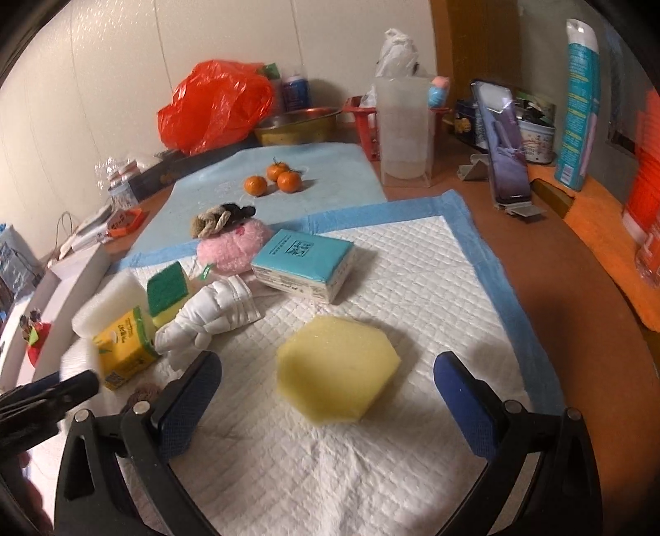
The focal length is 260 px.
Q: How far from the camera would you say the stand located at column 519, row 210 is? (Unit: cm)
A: 23.4 cm
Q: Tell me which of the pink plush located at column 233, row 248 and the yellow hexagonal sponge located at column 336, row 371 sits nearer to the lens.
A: the yellow hexagonal sponge
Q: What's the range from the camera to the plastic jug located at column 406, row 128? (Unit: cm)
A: 26.9 cm
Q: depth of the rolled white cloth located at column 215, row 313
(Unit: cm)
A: 17.2 cm
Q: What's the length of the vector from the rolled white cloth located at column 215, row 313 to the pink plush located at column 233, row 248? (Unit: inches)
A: 2.5 in
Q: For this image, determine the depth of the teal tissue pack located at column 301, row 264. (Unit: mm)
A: 190 mm
